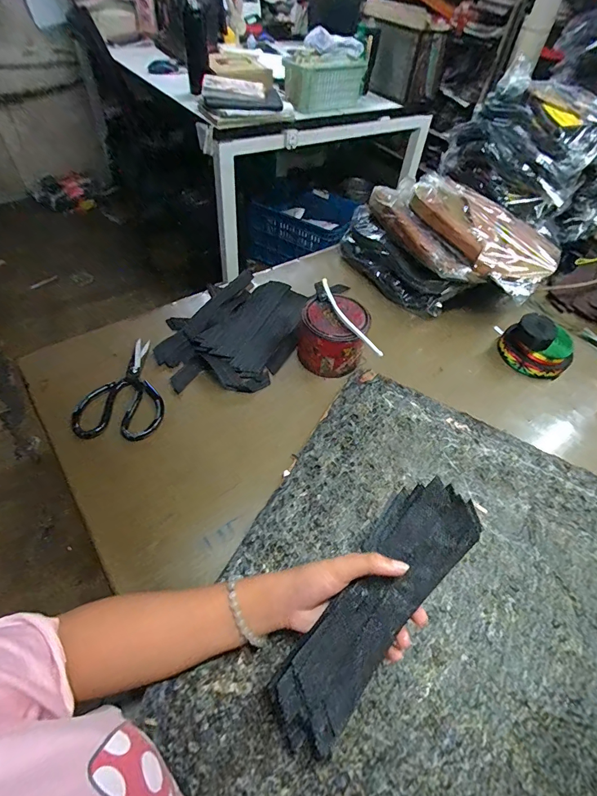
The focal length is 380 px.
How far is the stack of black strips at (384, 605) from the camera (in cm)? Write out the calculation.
Edge pixels: (455, 491), (284, 739)
Physical size ≈ 26.8 cm
Apparent size = √((455 − 284)² + (739 − 491)²) = 301 px
Depth = focal length × physical size / apparent size = 380 × 26.8 / 301 = 33.8 cm
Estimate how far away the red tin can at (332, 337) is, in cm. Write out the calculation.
Edge pixels: (336, 294), (336, 378)
Physical size ≈ 13.4 cm
Apparent size = 378 − 294 = 84 px
Depth = focal length × physical size / apparent size = 380 × 13.4 / 84 = 60.6 cm
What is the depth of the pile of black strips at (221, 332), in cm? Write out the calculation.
Edge pixels: (155, 346), (295, 346)
Physical size ≈ 24.0 cm
Apparent size = 295 − 155 = 140 px
Depth = focal length × physical size / apparent size = 380 × 24.0 / 140 = 65.1 cm
